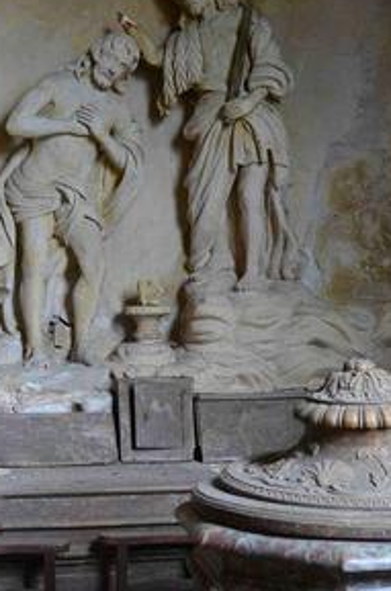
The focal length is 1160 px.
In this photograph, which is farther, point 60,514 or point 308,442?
point 60,514

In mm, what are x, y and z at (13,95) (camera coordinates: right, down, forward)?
(-874, -961, 5489)

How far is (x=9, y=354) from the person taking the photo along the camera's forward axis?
5.26m

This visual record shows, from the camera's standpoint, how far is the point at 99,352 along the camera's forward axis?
17.5ft

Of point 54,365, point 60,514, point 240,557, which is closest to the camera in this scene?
point 240,557

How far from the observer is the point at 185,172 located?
5573mm

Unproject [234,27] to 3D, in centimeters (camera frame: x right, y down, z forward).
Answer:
(18, -126, 539)

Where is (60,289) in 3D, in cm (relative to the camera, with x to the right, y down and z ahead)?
(-63, -3, 540)

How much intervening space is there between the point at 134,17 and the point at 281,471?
136 inches

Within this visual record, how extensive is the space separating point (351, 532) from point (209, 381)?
2.59m

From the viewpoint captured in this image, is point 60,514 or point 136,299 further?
point 136,299

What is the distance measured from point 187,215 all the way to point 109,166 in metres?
0.44

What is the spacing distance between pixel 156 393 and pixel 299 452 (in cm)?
201

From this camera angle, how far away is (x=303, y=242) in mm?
5555

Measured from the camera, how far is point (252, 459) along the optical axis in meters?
2.91

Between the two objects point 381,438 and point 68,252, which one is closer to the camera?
point 381,438

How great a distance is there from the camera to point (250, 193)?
5282mm

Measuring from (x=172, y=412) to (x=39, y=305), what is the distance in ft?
2.98

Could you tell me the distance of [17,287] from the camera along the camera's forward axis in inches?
210

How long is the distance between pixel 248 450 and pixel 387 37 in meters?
2.12

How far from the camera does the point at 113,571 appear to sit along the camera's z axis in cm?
432

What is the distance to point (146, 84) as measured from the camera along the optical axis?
560 cm

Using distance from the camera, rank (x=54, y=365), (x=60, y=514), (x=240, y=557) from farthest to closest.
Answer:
(x=54, y=365)
(x=60, y=514)
(x=240, y=557)
